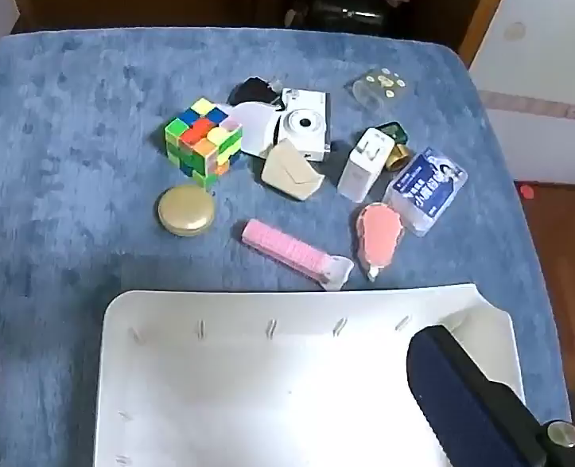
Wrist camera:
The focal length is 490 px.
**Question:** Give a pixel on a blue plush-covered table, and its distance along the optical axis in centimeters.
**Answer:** (38, 153), 46.0 cm

